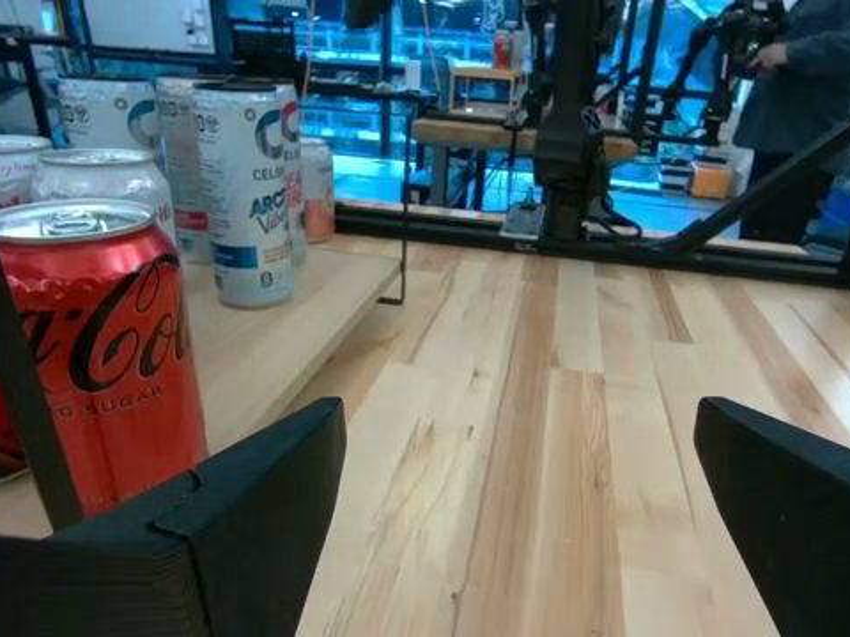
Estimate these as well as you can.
side offset from the fingertips to the white can located at (84, 174) ... 208 millimeters left
Hand cam up/down from the gripper's centerline for the white can located at (84, 174) ... Up
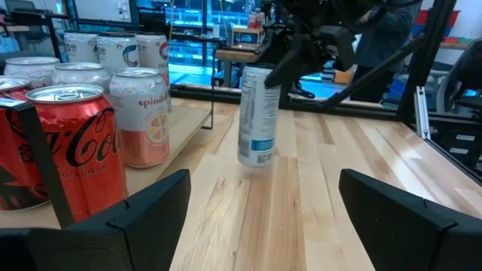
side offset from the fingertips to the pale can located at (35, 67) ... 258 millimeters left
Hand cam up/down from the gripper's centerline for the pale can located at (35, 67) ... Up
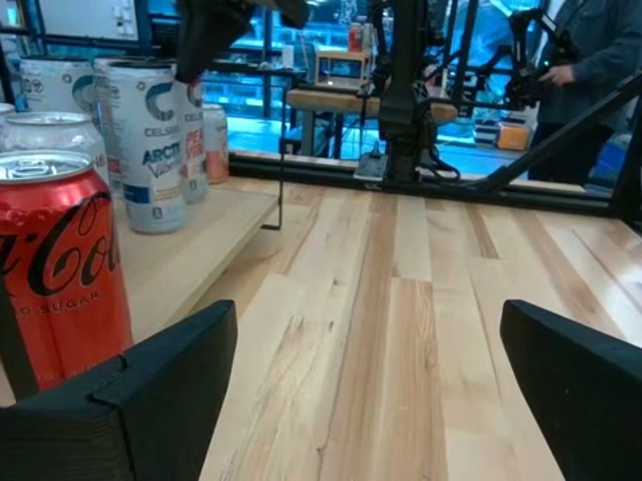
side offset from the fingertips to the white can located at (39, 131) ... 208 millimeters left
Hand cam up/down from the gripper's centerline for the red can located at (42, 191) ... Up
